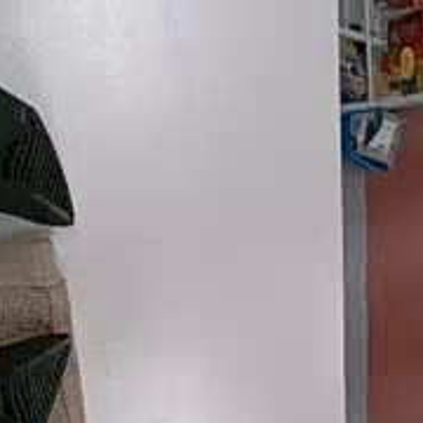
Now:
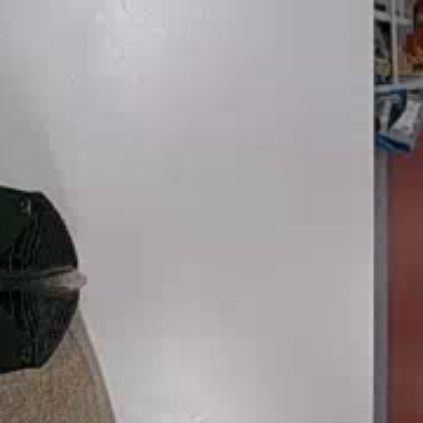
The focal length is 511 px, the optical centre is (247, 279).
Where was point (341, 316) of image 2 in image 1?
[306, 343]
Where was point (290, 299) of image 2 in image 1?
[244, 326]
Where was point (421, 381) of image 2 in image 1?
[403, 401]
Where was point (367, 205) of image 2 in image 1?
[333, 220]
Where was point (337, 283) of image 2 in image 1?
[300, 306]
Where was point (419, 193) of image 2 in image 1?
[397, 212]
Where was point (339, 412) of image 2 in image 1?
out of view
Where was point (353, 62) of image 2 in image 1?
[314, 63]
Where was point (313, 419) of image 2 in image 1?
out of view
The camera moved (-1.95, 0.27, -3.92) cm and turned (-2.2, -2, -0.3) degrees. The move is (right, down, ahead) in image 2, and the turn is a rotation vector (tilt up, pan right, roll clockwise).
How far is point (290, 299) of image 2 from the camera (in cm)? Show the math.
Same point in image 1: (244, 326)
Lens distortion: small
Without the rotation = (244, 326) rotated by (2.2, 2, 0.3) degrees = (262, 306)
Disparity in x = 262 - 290 = -28 px
Pixels from centre = 262 - 247 = 15 px
Depth = (focal length * move right - pixels from centre * move ahead) / disparity = (511 * (-1.95) - 15 * (-3.92)) / (-28) = (-996.45 - (-58.8)) / (-28) = -937.65 / (-28) = 33.5 cm
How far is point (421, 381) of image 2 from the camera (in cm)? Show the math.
Same point in image 1: (403, 401)
Lens distortion: small
Without the rotation = (403, 401) rotated by (2.2, 2, 0.3) degrees = (421, 383)
Disparity in y = 383 - 381 = 2 px, too small to triangulate
Depth ≈ 267.0 cm
